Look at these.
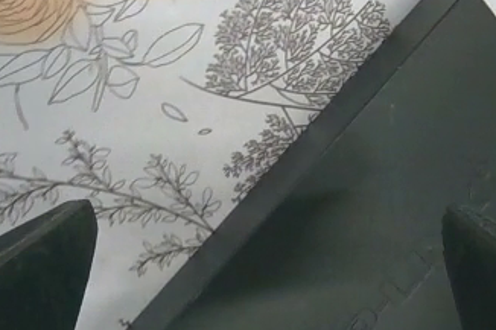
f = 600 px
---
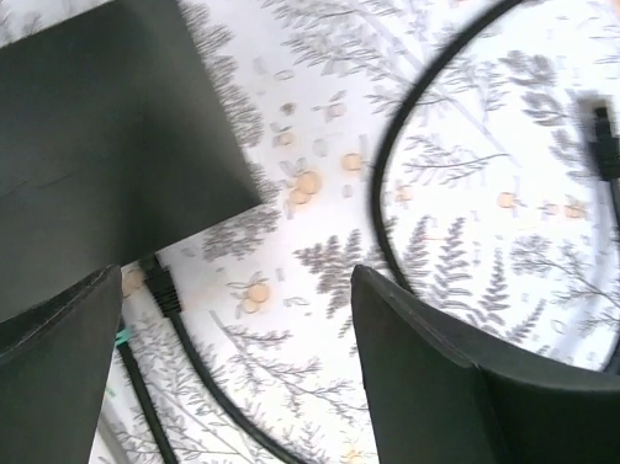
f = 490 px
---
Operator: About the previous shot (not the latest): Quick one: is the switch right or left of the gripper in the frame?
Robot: right
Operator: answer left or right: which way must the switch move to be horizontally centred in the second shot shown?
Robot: right
